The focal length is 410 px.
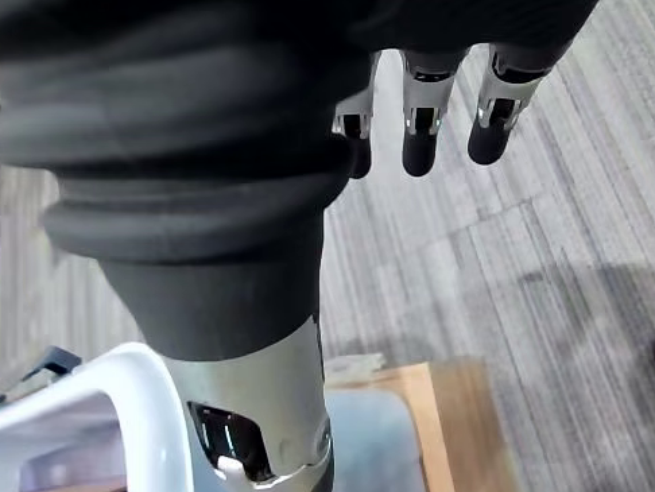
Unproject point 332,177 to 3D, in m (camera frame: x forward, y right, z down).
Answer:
(0.065, 0.001, -0.011)

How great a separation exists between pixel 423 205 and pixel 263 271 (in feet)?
2.043

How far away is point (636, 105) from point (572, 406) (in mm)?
396

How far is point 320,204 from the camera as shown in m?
0.068

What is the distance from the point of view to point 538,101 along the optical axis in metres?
0.582

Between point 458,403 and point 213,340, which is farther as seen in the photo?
point 458,403

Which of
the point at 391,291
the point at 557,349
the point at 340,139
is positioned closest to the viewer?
the point at 340,139

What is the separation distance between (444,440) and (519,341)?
174 millimetres

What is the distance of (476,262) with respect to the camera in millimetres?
588

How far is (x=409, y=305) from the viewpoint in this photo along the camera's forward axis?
2.095 ft

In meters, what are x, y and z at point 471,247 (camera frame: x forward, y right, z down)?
(0.598, 0.217, 0.002)

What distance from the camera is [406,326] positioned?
0.634 metres

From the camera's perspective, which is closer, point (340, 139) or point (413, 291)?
point (340, 139)

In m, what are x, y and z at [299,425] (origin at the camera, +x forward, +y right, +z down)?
(0.090, -0.006, 0.040)

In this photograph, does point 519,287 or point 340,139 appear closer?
point 340,139

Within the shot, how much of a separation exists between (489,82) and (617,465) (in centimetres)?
52.7

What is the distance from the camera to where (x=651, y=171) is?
1.594ft

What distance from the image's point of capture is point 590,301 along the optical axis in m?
0.493

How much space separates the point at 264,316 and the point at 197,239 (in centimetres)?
1.9

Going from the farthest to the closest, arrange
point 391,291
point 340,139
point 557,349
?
point 391,291 → point 557,349 → point 340,139

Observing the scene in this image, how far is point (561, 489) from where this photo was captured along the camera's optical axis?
18.43 inches

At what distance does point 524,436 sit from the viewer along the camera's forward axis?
50.2 cm

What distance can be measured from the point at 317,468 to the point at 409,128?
0.134m
